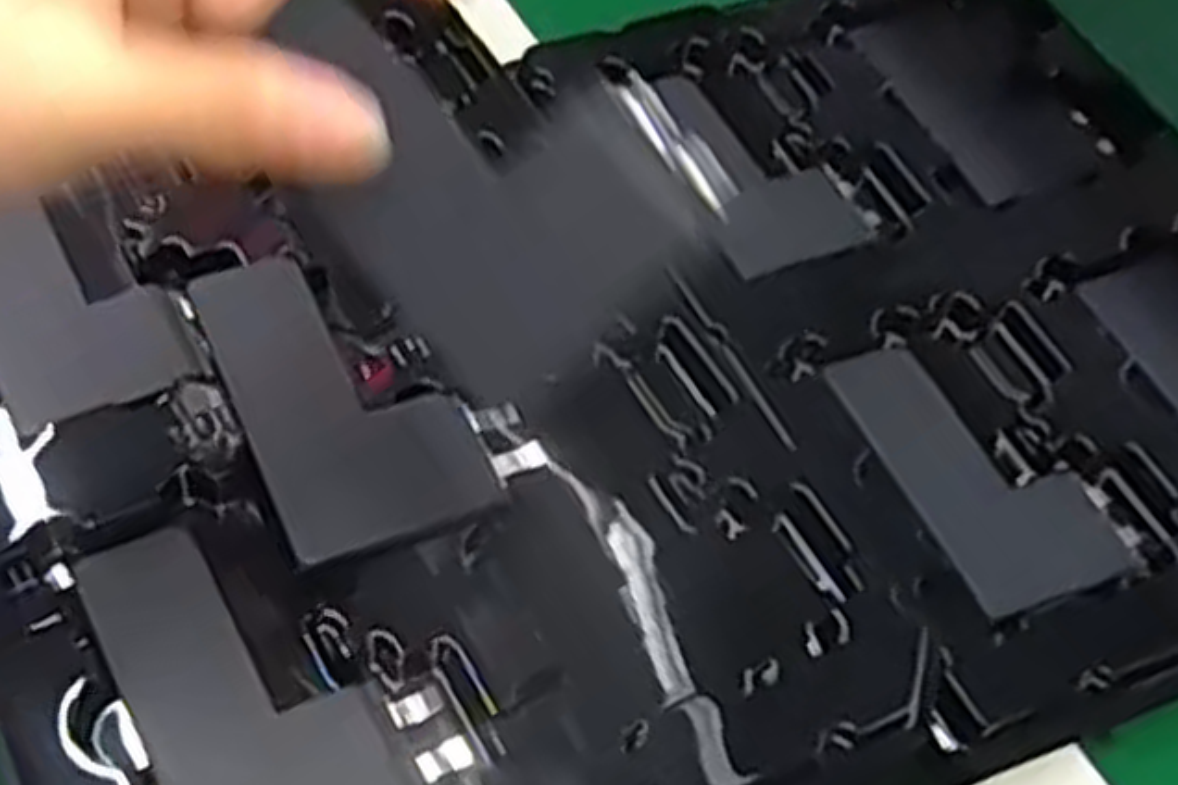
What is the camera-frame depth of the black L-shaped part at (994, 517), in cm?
43.0
